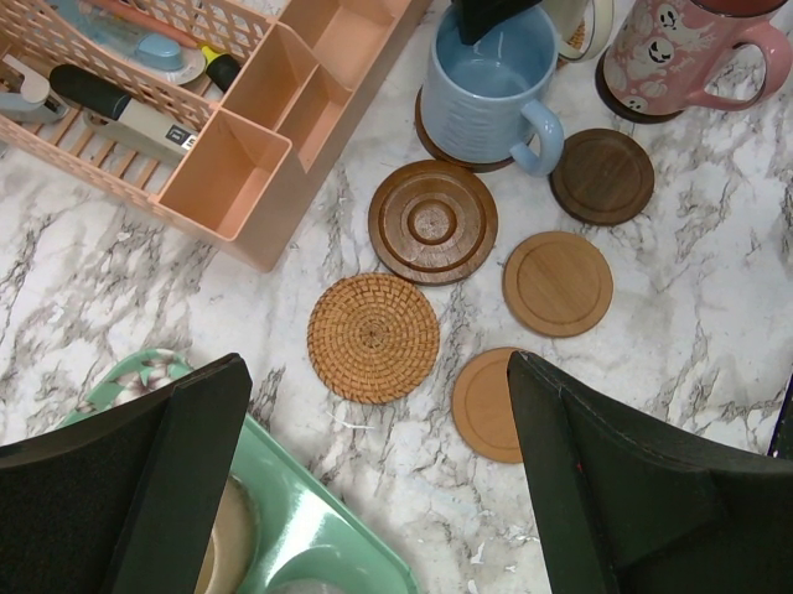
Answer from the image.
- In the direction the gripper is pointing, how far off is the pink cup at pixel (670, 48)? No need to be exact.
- 28 cm.
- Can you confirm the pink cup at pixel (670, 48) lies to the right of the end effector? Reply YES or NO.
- YES.
